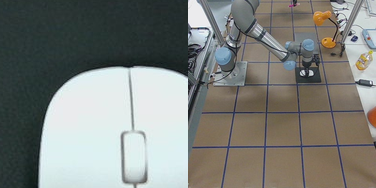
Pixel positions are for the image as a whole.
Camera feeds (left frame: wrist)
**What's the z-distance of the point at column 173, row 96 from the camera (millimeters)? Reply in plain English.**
Measured from the camera, the point at column 173, row 96 is 136 millimeters away.

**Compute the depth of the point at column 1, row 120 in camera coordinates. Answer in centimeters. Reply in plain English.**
The point at column 1, row 120 is at a depth of 15.1 centimeters.

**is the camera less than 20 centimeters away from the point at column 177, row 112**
yes

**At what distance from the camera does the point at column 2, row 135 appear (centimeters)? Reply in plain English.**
Relative to the camera, the point at column 2, row 135 sits at a depth of 15.1 centimeters.

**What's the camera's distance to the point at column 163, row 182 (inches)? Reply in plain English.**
In camera coordinates, the point at column 163, row 182 has a depth of 5.2 inches.

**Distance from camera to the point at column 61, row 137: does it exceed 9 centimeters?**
yes

